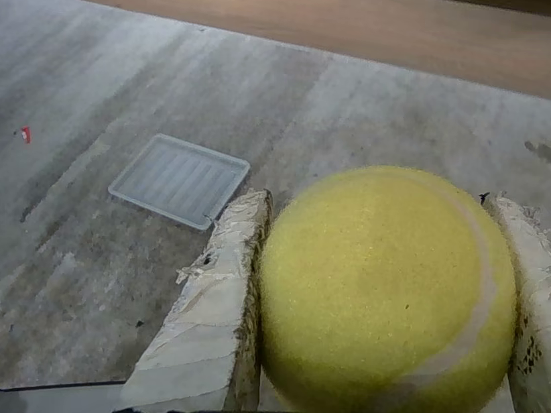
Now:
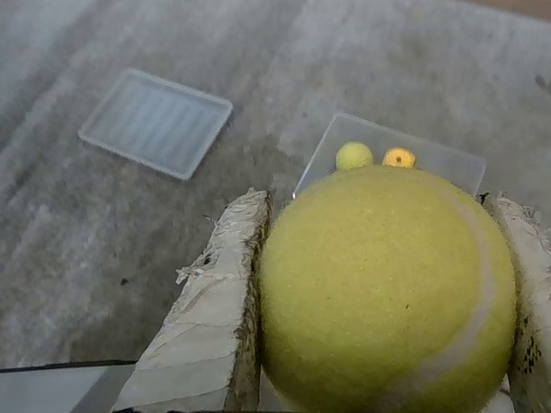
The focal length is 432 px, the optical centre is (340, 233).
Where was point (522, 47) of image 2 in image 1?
[511, 117]
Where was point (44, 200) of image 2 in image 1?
[71, 248]
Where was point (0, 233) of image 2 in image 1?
[27, 278]
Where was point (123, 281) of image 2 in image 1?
[138, 324]
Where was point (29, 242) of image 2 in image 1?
[53, 286]
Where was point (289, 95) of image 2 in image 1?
[301, 157]
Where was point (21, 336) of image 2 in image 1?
[35, 376]
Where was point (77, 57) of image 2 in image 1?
[112, 124]
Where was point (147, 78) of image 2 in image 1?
[173, 142]
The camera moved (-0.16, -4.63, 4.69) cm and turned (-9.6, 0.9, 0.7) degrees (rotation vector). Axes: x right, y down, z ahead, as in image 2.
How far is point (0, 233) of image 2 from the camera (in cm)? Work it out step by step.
Same point in image 1: (27, 278)
Lens distortion: small
Corrected for the turn = (27, 278) rotated by (9.6, -0.9, -0.7) degrees = (18, 209)
Parallax in y = 209 - 233 = -24 px
Pixels from centre = 209 - 233 = -24 px
Depth = (focal length * move down - pixels from centre * move ahead) / parallax = (432 * (-4.63) - (-24) * 4.69) / (-24) = (-2000.16 - (-112.56)) / (-24) = -1887.6 / (-24) = 78.6 cm
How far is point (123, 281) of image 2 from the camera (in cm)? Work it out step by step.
Same point in image 1: (138, 324)
Lens distortion: small
Corrected for the turn = (138, 324) rotated by (9.6, -0.9, -0.7) degrees = (135, 253)
Parallax in y = 253 - 281 = -28 px
Pixels from centre = 253 - 233 = 20 px
Depth = (focal length * move down - pixels from centre * move ahead) / parallax = (432 * (-4.63) - 20 * 4.69) / (-28) = (-2000.16 - 93.8) / (-28) = -2093.96 / (-28) = 74.8 cm
